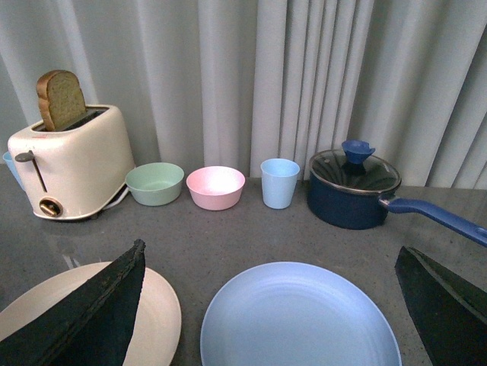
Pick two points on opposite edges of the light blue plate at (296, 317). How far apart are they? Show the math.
Physical span ≈ 21.6 cm
Edge pixels: (205, 313), (382, 313)
Span in the image = 382 − 205 = 177 px
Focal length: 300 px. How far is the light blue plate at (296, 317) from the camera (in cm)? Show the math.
Distance from the camera = focal length × physical span ÷ span in the image = 300 × 21.6 ÷ 177 = 36.6 cm
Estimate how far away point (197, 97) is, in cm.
64.7
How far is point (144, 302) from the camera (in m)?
0.390
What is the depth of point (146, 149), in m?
0.732
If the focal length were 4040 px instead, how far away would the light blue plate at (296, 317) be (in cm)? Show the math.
Distance from the camera = focal length × physical span ÷ span in the image = 4040 × 21.6 ÷ 177 = 493.0 cm
